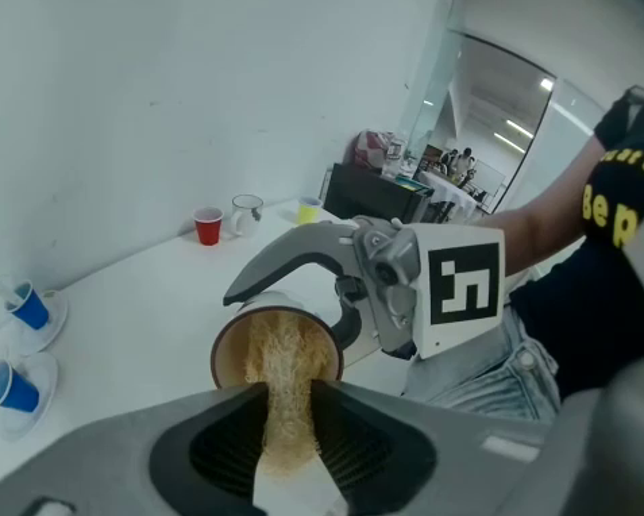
> Say the depth of the spot at pixel (346, 392). Use inches.
3.0
> From the camera, how far is the spot at pixel (176, 331), in inches?
10.8
> Distance from camera to the cup located at (326, 345): does it exceed 9 inches?
no
> So which is further, the spot at pixel (417, 184) or the spot at pixel (146, 369)?
spot at pixel (417, 184)
> The spot at pixel (224, 316) or the spot at pixel (354, 200), which one's closer?
spot at pixel (224, 316)
